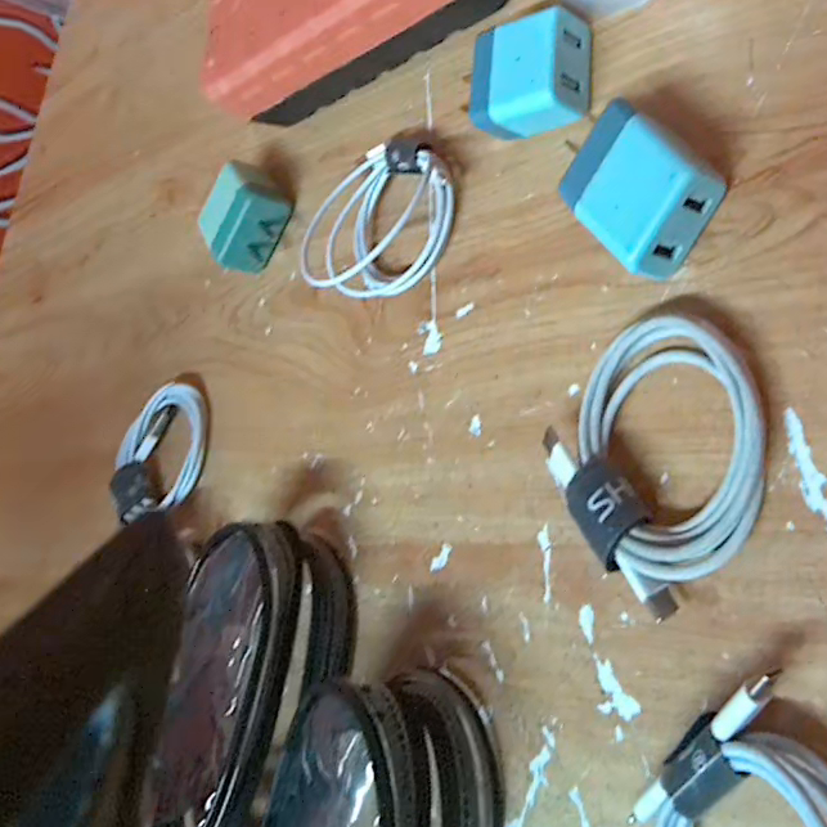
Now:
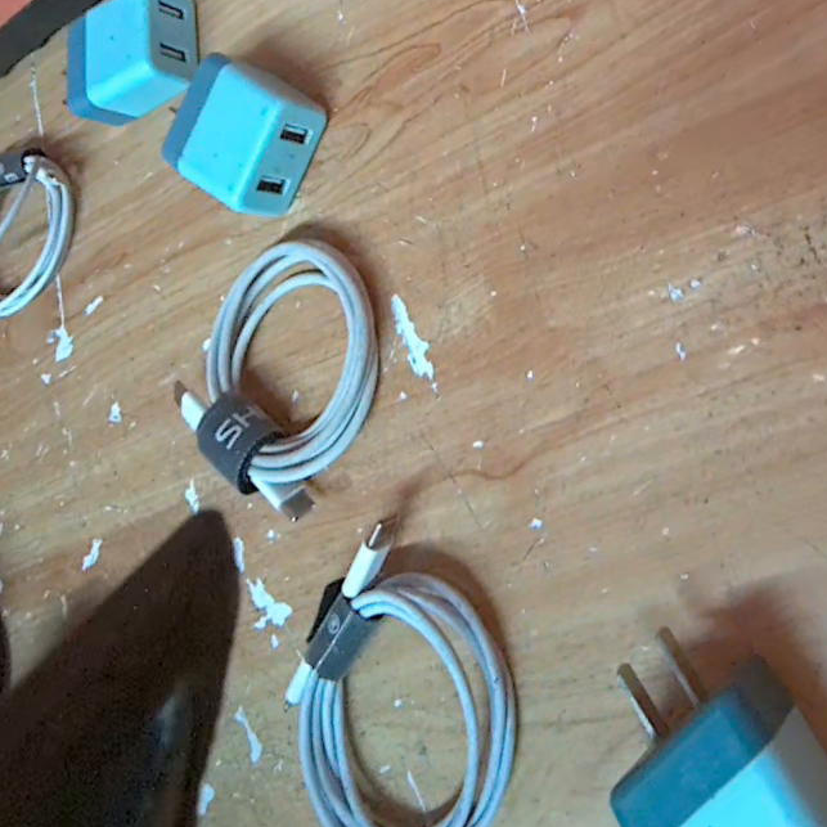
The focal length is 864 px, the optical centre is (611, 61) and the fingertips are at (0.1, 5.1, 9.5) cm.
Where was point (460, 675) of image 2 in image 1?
out of view
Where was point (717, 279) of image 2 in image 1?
out of view
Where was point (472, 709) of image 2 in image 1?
out of view
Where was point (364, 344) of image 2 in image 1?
[754, 454]
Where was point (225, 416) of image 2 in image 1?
[599, 483]
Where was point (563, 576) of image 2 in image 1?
out of view
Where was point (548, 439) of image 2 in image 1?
out of view
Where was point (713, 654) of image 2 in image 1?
out of view
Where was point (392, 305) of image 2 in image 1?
[786, 419]
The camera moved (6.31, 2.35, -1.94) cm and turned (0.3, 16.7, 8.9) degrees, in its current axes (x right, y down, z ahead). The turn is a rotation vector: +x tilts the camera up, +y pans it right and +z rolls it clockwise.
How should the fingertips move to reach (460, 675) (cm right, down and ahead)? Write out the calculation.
Match in image 1: out of view, so can't triangulate
Depth by eye ≈ 23.1 cm
Right of the camera ≈ -4.0 cm
Down from the camera ≈ 15.3 cm
Offset = (right, down, depth) - fingertips = (-4.0, 15.3, 23.1) - (0.1, 5.1, 9.5) = (-4.1, 10.2, 13.6) cm
If I closed now, would that point be between the fingertips? no
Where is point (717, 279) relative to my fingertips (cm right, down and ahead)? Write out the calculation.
Match in image 1: out of view, so can't triangulate
Depth by eye ≈ 24.0 cm
Right of the camera ≈ 2.9 cm
Down from the camera ≈ 5.7 cm
Offset = (right, down, depth) - fingertips = (2.9, 5.7, 24.0) - (0.1, 5.1, 9.5) = (2.8, 0.6, 14.5) cm
If I closed now, would that point be between the fingertips? no
